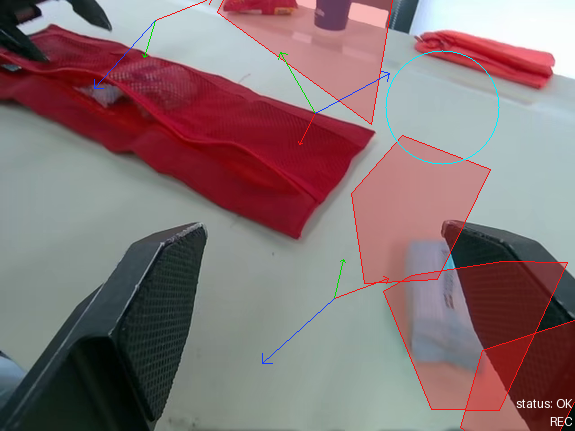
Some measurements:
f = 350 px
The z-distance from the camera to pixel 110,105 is 35.0 cm.
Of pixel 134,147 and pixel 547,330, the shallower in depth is pixel 547,330.
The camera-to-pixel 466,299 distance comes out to 9.0 cm.
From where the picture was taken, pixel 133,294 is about 6.2 cm away.
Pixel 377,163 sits 34.6 cm from the camera.
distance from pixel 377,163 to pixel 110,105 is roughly 27.5 cm
